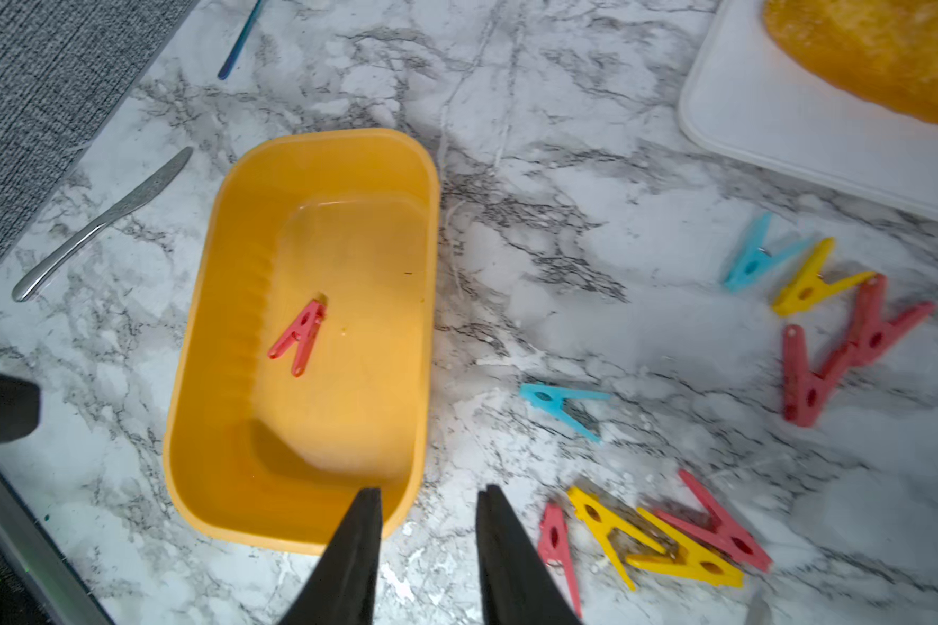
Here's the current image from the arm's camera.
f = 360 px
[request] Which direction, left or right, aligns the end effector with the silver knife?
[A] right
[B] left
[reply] [B]
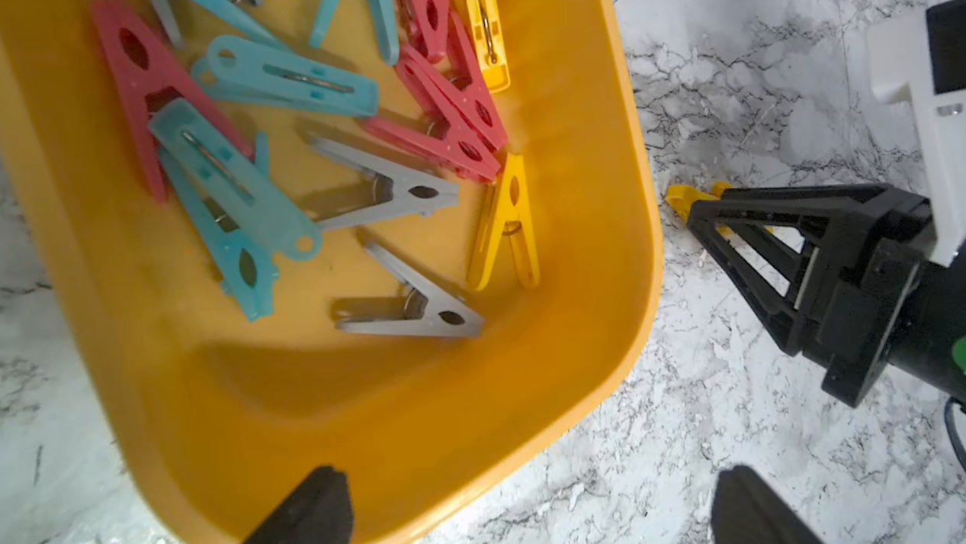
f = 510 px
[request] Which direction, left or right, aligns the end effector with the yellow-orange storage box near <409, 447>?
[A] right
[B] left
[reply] [B]
